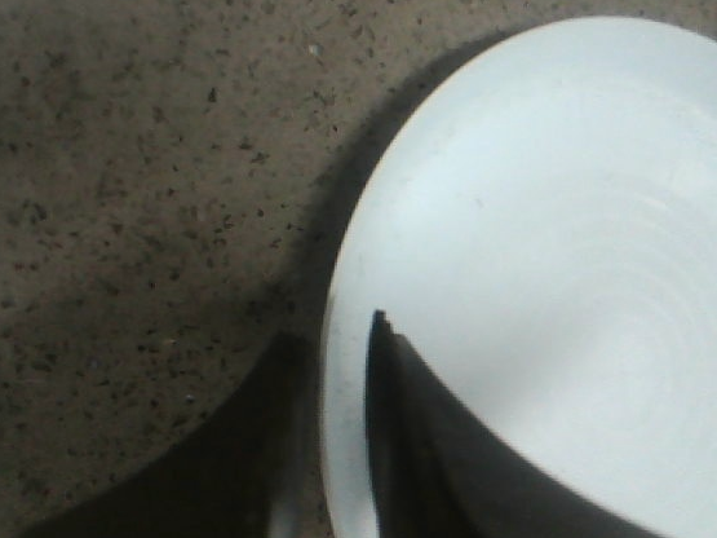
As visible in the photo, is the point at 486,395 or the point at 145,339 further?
the point at 486,395

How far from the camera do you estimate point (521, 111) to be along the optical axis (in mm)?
166

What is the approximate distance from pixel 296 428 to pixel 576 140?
11.8cm

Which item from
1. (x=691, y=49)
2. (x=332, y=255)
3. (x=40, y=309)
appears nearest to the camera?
(x=40, y=309)

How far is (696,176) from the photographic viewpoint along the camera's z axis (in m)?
0.188

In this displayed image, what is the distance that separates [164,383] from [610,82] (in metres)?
0.141

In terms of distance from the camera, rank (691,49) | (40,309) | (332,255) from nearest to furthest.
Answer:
(40,309)
(332,255)
(691,49)

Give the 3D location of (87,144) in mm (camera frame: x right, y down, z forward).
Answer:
(-59, -27, 136)

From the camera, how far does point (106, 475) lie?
0.435 feet

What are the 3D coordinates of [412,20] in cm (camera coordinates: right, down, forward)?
(1.4, -6.6, 16.6)

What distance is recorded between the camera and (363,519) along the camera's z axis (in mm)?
143

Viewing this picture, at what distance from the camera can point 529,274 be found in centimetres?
16.7

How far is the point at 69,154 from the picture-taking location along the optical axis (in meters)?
0.135

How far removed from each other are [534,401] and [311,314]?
0.062 meters

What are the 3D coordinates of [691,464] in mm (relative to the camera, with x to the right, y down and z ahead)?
(91, 53, 180)

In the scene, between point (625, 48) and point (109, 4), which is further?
point (625, 48)

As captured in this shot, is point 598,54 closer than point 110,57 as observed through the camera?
No

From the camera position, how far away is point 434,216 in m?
0.157

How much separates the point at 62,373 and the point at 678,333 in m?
0.160

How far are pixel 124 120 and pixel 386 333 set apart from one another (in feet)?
0.245

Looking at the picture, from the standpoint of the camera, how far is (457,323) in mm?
158

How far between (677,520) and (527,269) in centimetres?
7.9

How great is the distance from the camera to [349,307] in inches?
5.80
